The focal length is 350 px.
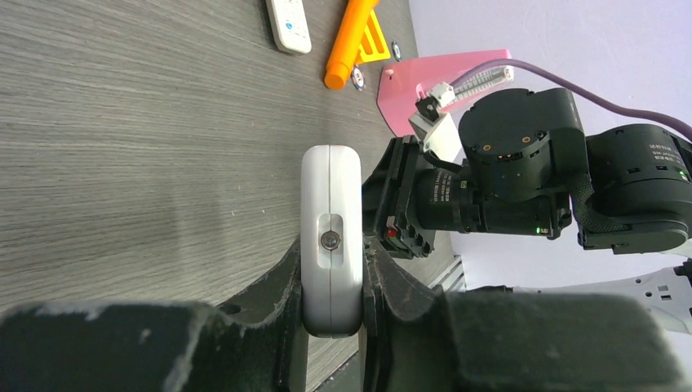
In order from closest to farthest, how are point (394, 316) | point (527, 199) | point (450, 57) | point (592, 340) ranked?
point (592, 340)
point (394, 316)
point (527, 199)
point (450, 57)

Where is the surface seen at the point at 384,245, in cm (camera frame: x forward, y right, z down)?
(31.7, 3.5, 4.4)

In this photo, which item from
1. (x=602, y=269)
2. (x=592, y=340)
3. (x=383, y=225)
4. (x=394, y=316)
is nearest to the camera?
(x=592, y=340)

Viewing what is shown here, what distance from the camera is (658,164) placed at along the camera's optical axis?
22.7 cm

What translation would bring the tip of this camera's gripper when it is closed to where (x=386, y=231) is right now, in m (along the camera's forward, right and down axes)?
(0.157, 0.038, 0.012)

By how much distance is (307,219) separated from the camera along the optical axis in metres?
0.10

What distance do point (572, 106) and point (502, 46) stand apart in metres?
0.67

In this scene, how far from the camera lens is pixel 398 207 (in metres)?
0.30

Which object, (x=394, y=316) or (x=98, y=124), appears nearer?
(x=394, y=316)

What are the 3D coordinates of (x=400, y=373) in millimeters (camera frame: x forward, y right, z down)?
(64, 10, 32)

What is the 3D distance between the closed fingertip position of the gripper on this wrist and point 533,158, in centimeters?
13.9

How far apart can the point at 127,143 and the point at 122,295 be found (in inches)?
3.60

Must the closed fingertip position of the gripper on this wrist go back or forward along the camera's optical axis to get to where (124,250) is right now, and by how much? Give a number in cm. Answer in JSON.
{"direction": "forward", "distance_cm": 5.6}

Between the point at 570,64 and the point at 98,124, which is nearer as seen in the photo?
the point at 98,124

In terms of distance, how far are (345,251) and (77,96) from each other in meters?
0.19

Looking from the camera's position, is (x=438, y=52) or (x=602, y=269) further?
(x=438, y=52)

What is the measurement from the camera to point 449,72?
537 mm

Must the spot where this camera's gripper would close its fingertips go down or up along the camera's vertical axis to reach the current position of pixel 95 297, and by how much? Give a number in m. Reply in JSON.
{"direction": "down", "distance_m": 0.036}

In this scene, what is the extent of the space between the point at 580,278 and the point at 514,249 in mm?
138

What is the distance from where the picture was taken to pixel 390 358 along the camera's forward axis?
72mm

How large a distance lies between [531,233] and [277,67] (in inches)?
11.06

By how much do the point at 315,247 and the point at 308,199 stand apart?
1.3 cm

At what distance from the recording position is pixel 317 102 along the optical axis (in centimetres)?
41.2

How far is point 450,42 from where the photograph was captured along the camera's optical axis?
83.5cm

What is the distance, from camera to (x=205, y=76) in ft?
0.91

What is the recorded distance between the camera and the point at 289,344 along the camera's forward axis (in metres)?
0.08

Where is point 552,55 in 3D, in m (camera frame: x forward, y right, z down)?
(0.736, 0.435, -0.299)
